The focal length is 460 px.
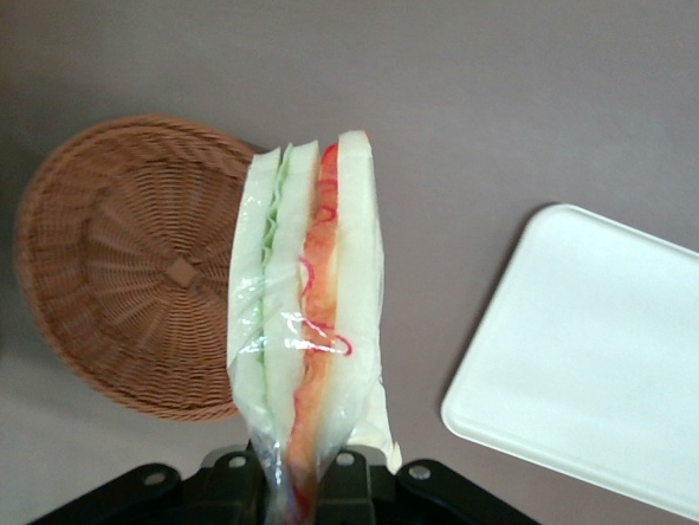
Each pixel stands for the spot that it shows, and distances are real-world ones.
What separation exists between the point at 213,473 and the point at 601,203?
0.423 metres

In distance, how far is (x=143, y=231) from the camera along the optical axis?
459 mm

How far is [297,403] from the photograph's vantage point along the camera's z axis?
129mm

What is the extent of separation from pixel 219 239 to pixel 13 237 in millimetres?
231

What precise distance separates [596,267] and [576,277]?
20 millimetres

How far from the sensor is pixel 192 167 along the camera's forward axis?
437mm

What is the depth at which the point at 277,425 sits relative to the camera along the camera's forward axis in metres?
0.128

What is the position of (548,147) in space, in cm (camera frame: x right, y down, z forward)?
(18.1, -10.5, 41.3)

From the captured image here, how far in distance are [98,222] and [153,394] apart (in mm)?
183

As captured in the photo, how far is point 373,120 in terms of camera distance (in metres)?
0.423

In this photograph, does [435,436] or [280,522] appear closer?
[280,522]

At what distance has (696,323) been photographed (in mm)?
440

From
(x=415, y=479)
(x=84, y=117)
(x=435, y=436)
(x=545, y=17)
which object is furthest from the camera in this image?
(x=435, y=436)

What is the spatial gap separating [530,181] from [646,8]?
0.534ft

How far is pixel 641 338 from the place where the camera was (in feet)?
1.475

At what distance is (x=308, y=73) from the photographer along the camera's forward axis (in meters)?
0.418

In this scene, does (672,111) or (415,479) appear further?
(672,111)

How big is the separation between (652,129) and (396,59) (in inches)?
9.25

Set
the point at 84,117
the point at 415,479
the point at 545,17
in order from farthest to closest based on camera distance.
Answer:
the point at 84,117 → the point at 545,17 → the point at 415,479

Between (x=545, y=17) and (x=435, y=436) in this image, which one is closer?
(x=545, y=17)

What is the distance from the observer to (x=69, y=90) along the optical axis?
0.444 m

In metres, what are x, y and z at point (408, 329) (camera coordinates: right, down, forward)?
(0.061, 0.070, 0.473)

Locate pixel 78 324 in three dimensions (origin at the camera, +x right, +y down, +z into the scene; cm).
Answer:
(-27.7, 6.4, 47.2)
